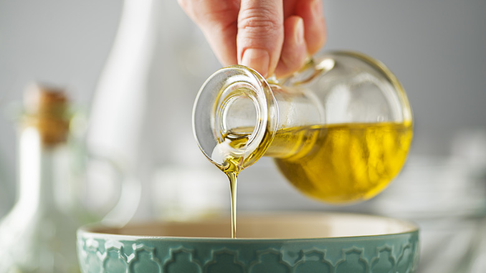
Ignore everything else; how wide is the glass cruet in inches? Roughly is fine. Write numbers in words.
two inches

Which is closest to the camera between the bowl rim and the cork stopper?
the bowl rim

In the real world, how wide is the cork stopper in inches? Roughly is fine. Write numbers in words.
one inch

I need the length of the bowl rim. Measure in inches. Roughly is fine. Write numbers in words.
five inches

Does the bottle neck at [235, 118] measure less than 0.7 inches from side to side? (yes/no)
no

